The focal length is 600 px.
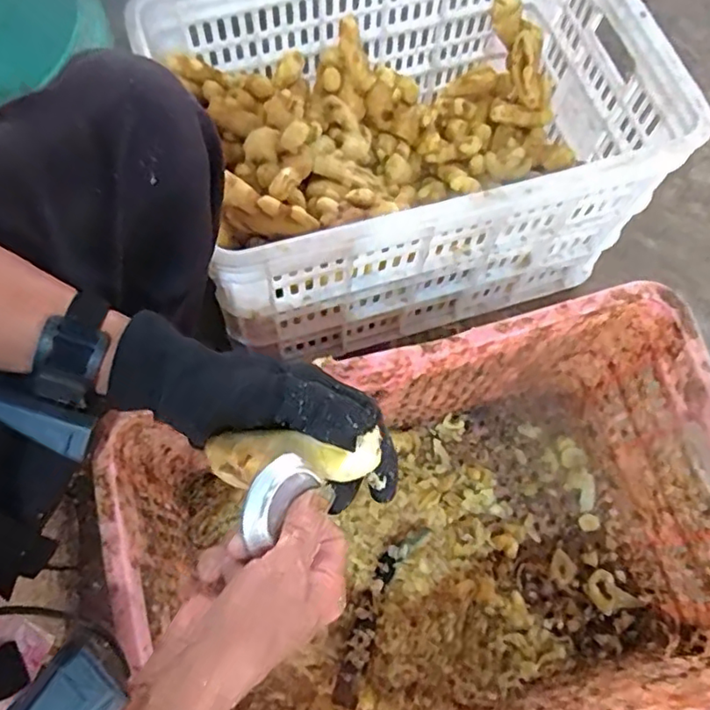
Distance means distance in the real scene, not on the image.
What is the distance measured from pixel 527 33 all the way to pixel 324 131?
27.2 cm

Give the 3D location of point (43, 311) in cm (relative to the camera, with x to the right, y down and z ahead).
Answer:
(-18.1, -2.4, 34.7)

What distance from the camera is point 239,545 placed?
31.1 centimetres

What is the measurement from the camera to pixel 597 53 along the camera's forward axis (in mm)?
746

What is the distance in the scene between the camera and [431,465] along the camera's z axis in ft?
2.444

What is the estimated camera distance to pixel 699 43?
3.385ft

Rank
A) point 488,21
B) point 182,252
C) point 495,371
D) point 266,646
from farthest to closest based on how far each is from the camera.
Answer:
point 488,21
point 495,371
point 182,252
point 266,646

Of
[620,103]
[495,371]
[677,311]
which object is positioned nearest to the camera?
[677,311]

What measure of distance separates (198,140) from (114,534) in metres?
0.297

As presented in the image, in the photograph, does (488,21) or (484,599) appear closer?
(484,599)

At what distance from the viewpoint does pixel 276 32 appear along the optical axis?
2.463ft

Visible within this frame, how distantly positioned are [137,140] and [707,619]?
2.148 feet

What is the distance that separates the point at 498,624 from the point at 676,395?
12.39 inches

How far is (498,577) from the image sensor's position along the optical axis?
689 millimetres

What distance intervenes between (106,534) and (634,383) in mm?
513

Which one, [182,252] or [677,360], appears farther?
[677,360]

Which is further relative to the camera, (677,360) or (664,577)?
(664,577)

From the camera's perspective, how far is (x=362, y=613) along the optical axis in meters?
0.614

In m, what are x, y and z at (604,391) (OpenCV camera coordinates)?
(0.275, 0.044, 0.678)

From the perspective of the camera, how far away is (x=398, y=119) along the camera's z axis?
0.800 metres

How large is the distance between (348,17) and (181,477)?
575 millimetres

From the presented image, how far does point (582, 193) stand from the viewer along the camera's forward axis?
62.0 cm

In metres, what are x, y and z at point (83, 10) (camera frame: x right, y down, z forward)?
(-0.252, -0.315, 0.577)
